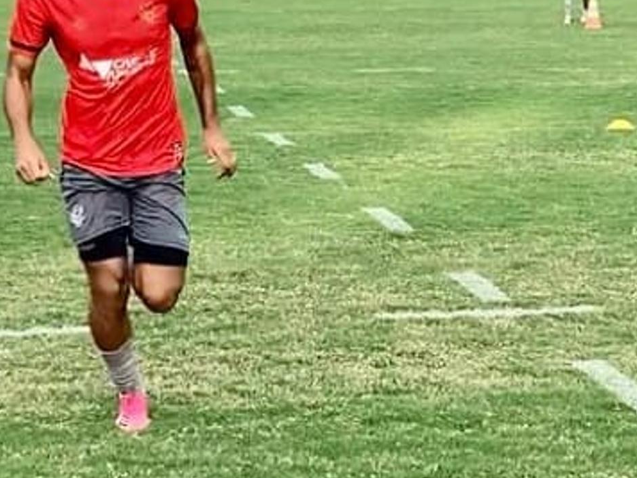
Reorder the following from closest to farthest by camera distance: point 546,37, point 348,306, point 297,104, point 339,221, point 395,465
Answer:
point 395,465, point 348,306, point 339,221, point 297,104, point 546,37

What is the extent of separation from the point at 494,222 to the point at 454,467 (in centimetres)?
468

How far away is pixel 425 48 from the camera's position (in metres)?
22.7

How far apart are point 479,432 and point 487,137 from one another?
26.9 ft

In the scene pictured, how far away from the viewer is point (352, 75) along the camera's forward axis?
1947 centimetres

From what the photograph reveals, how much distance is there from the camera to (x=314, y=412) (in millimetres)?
6501

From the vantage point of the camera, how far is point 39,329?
787 centimetres

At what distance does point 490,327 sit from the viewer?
776 cm

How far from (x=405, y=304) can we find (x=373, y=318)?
31 cm

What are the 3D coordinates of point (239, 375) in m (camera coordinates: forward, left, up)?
(7.03, 0.30, -0.52)

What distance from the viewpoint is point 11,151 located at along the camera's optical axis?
13.6 meters

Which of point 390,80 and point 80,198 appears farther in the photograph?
point 390,80

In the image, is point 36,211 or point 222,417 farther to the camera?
point 36,211

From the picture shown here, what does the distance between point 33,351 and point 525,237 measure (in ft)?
10.9

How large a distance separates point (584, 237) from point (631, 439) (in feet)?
12.7

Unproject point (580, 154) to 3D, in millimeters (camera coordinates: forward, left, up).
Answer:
(13158, -1894, 609)

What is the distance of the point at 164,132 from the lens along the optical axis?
6.34 m

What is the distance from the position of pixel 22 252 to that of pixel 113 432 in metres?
3.53

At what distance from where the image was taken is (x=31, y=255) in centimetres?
958

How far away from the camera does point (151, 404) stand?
6656mm

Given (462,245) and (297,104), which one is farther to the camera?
(297,104)

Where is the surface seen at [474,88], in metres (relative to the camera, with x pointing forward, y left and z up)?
(17.97, -1.53, 1.48)

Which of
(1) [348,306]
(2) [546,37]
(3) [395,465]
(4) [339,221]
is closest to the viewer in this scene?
(3) [395,465]
